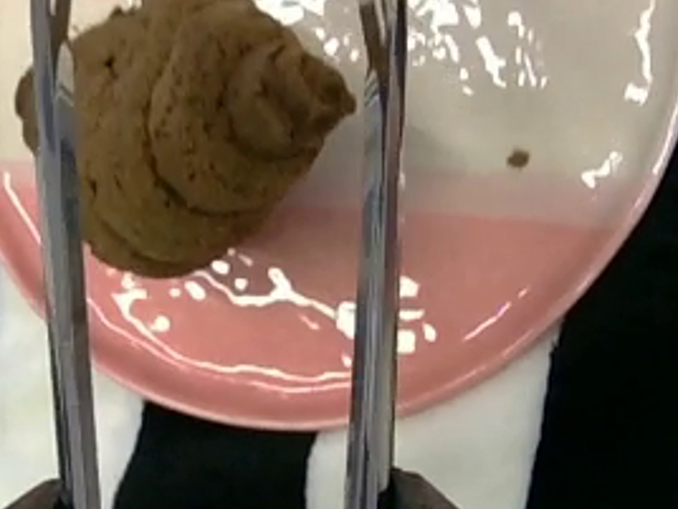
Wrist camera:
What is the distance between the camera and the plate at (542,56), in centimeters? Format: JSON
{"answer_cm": 25.0}
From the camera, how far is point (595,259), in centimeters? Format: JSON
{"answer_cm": 24.4}
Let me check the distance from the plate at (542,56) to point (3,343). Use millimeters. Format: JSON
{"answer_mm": 182}
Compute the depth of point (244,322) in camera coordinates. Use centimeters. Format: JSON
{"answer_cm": 27.7}
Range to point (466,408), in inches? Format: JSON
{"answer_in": 10.1}
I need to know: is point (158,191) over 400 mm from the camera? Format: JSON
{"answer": false}
